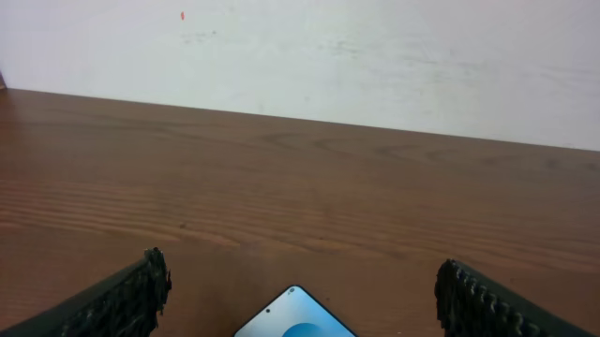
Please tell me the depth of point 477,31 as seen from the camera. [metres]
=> Roughly 0.53 m.
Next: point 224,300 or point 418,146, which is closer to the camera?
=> Point 224,300 is closer.
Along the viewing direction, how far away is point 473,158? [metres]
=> Roughly 0.55 m.
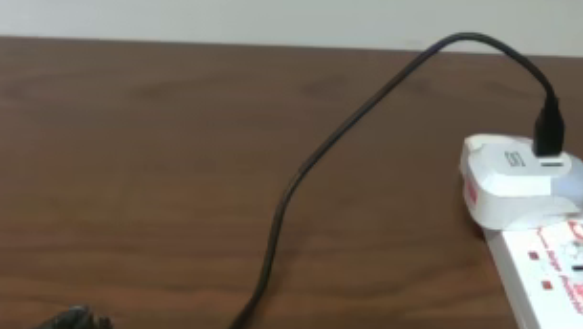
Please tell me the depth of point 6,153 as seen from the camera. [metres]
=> Roughly 0.46 m.
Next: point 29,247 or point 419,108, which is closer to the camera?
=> Point 29,247 is closer.
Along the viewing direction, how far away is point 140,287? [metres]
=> Roughly 0.35 m.
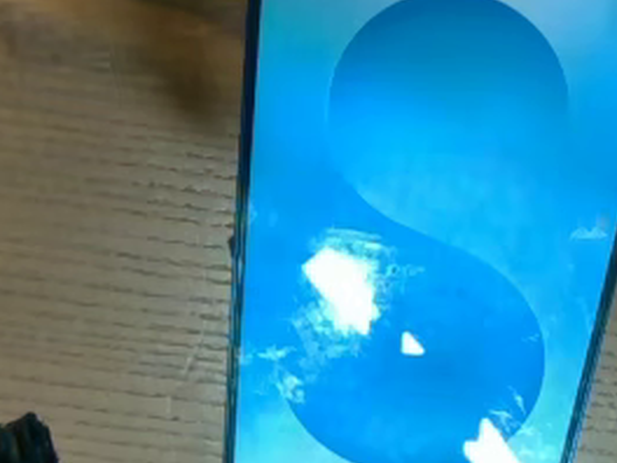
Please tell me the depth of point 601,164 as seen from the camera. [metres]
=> Roughly 0.13 m.
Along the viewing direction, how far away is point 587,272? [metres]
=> Roughly 0.14 m.
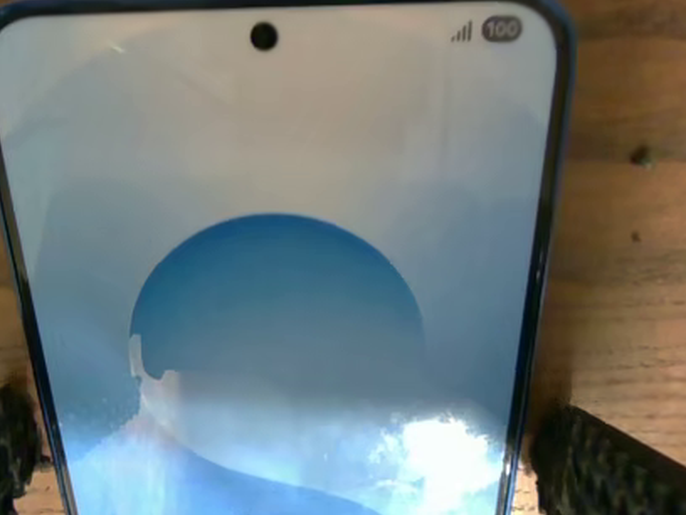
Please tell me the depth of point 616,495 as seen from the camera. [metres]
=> Roughly 0.08 m.
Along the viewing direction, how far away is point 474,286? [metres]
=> Roughly 0.09 m.
